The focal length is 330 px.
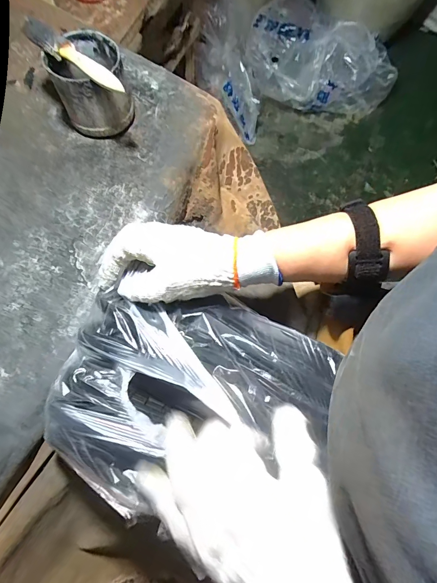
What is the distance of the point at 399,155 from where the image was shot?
45.78 inches

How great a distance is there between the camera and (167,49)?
2.782ft

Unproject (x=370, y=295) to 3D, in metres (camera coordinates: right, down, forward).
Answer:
(0.155, 0.005, 0.333)

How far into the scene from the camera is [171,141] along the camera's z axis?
0.467 meters

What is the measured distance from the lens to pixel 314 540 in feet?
0.718

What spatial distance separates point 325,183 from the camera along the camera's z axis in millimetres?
1098

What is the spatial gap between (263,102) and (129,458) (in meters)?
1.246

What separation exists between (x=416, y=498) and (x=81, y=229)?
1.392 ft

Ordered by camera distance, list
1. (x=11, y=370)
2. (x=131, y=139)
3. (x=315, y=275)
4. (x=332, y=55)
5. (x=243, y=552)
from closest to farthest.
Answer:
1. (x=243, y=552)
2. (x=315, y=275)
3. (x=11, y=370)
4. (x=131, y=139)
5. (x=332, y=55)

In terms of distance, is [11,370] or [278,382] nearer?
[278,382]

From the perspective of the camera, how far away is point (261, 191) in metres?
0.556

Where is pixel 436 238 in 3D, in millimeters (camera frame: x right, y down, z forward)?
(186, -46, 280)

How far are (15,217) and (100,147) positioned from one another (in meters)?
0.150

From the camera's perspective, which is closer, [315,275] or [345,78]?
[315,275]

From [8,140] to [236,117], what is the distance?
0.800m

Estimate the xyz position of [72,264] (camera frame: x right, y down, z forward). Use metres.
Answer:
(-0.185, -0.034, 0.412)

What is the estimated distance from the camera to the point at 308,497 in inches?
9.31

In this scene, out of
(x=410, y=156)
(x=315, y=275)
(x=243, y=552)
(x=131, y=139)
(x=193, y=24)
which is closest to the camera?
(x=243, y=552)

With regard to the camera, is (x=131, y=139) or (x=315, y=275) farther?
(x=131, y=139)

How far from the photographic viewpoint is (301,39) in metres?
1.017

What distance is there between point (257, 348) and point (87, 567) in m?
0.367

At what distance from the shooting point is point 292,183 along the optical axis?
3.560ft

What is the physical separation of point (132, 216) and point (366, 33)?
106.4 cm
